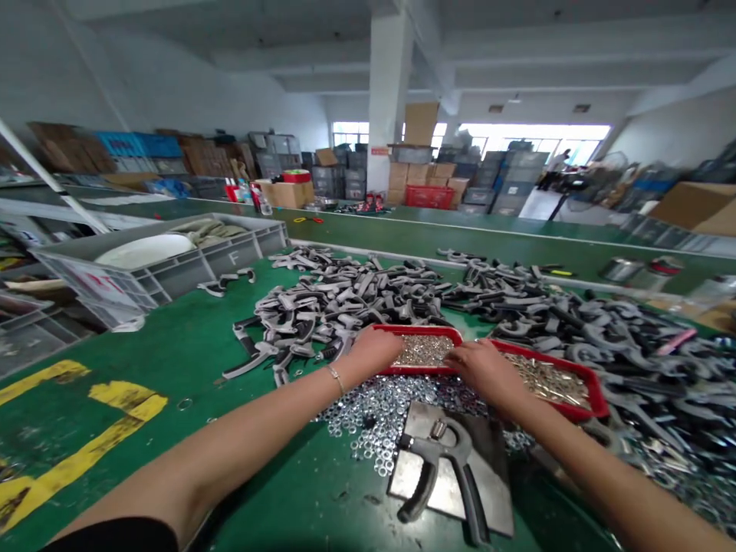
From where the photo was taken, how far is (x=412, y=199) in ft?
12.427

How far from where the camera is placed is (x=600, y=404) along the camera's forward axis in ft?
1.142

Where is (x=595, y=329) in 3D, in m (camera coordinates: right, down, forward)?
(0.454, 0.142, 0.449)

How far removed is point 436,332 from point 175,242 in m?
0.938

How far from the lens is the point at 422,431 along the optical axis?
0.350 metres

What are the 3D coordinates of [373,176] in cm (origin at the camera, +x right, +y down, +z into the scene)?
(10.8, -234.3, 435.0)

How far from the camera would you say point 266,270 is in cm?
88.2

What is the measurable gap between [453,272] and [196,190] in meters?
2.433

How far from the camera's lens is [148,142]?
2.273 meters

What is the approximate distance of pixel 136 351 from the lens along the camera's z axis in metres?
0.523

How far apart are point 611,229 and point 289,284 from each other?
2.350m

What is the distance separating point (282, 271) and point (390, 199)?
4.019 meters

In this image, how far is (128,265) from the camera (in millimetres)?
863

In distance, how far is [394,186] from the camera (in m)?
4.064

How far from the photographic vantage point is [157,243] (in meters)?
0.868

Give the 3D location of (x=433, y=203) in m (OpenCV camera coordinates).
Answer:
(1.012, -1.476, 3.715)

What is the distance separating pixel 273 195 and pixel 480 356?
76.09 inches

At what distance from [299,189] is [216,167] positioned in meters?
6.407
